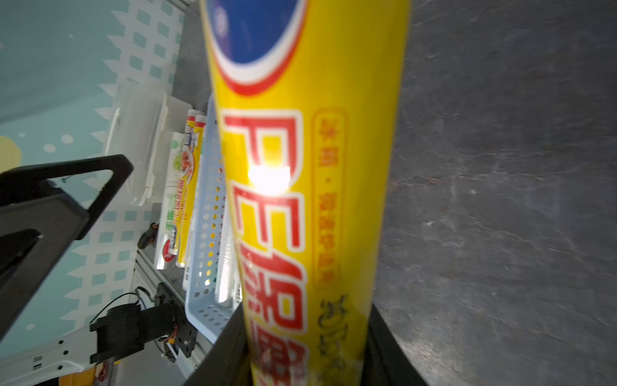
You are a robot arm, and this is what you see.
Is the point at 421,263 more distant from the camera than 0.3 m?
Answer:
no
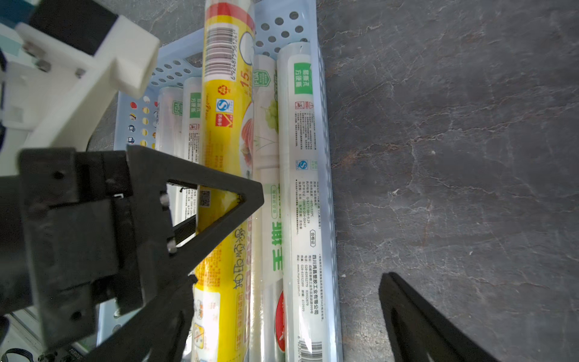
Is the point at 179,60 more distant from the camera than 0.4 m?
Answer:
no
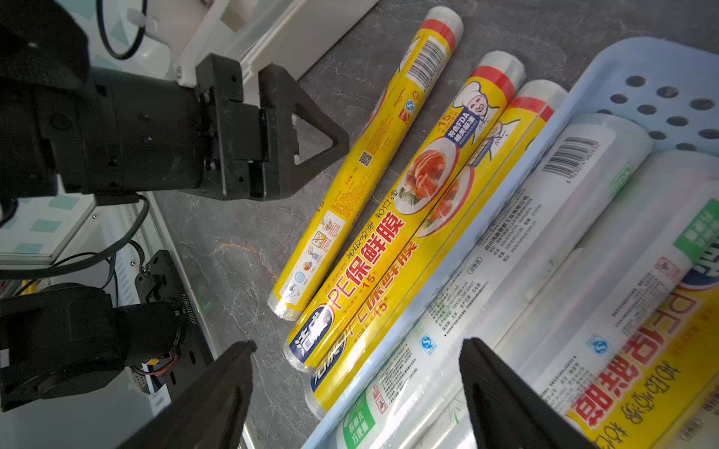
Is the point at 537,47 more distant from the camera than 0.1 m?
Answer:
yes
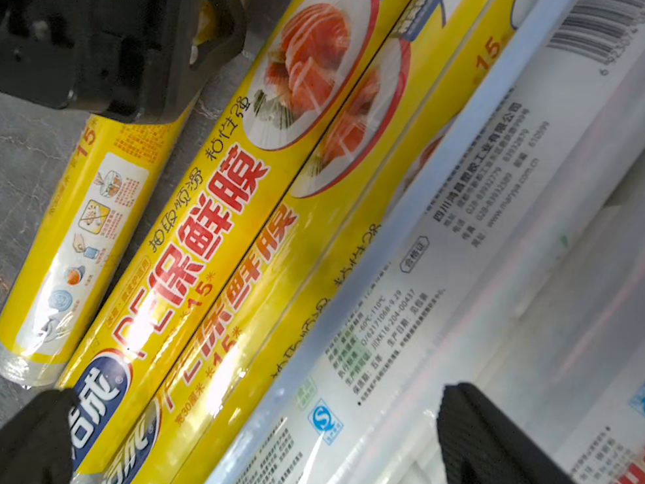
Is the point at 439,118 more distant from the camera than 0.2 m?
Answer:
no
